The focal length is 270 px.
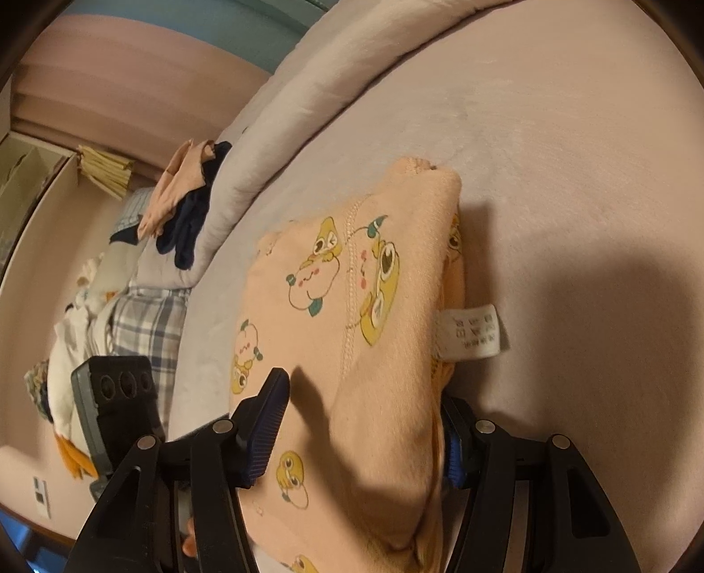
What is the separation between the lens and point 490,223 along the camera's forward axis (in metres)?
0.11

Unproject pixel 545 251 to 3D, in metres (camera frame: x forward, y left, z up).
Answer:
(0.089, -0.076, 0.015)

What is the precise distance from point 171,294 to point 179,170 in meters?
0.40

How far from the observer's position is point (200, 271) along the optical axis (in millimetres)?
607

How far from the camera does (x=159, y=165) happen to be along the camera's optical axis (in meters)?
1.00

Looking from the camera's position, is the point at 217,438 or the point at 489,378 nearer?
the point at 217,438

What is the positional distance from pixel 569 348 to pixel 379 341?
0.221ft

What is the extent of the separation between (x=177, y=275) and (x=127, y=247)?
49.9 centimetres

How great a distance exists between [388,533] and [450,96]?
257 millimetres

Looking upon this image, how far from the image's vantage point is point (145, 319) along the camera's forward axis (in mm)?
627

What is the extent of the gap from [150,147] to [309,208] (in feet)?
4.05

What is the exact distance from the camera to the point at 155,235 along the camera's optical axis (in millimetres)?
512

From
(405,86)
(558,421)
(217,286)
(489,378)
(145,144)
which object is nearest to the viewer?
(558,421)

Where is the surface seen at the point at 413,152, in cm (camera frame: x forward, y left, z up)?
(17.1, -4.2, 9.3)

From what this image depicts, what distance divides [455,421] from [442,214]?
0.07 meters

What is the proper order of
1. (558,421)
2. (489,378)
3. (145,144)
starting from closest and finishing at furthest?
(558,421) < (489,378) < (145,144)

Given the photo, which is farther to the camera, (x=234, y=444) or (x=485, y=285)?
(x=485, y=285)

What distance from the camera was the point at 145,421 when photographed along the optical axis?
0.361ft

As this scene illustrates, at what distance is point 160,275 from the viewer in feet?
2.18

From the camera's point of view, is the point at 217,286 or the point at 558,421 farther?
the point at 217,286

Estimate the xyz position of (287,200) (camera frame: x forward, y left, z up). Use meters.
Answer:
(0.314, 0.077, 0.103)

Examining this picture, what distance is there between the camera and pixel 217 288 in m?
0.45

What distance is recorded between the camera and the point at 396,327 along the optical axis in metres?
0.08
